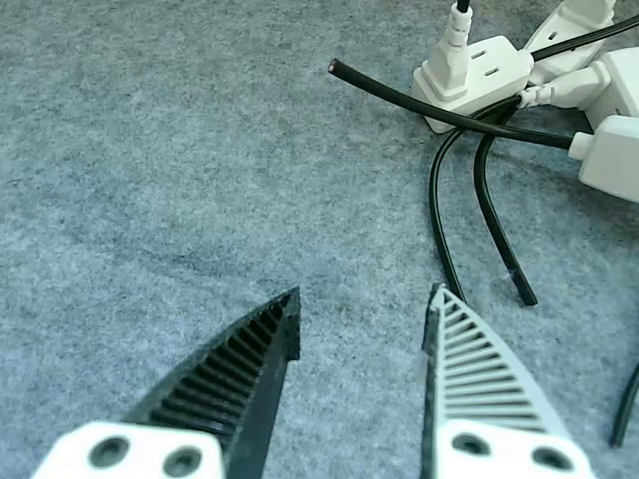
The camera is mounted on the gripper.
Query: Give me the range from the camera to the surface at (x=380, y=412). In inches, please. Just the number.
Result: 6.6
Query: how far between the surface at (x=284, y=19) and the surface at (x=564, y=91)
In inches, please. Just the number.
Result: 6.4
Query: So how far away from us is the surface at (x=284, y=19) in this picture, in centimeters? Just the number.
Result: 27.4
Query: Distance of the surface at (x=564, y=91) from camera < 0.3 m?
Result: Yes.
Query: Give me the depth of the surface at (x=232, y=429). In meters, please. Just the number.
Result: 0.082
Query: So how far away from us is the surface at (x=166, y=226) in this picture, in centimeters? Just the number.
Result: 20.5
